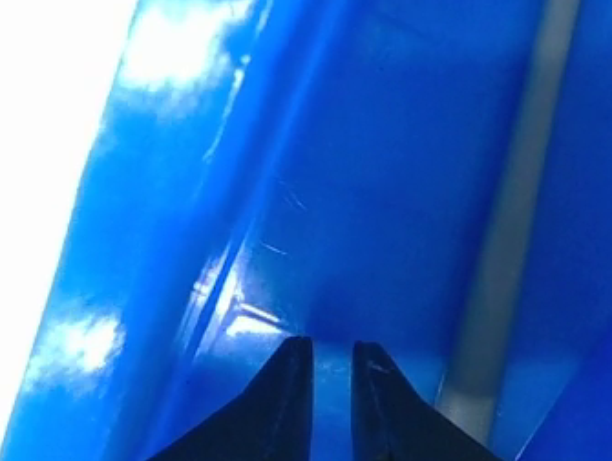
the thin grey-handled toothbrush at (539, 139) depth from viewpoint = 13.6 centimeters
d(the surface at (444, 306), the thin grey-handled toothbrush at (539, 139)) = 4.0 centimeters
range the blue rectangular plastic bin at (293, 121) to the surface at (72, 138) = 4.7 centimeters
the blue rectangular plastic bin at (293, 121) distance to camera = 13.7 centimeters
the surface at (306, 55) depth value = 13.0 centimeters
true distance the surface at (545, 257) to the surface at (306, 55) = 6.4 centimeters
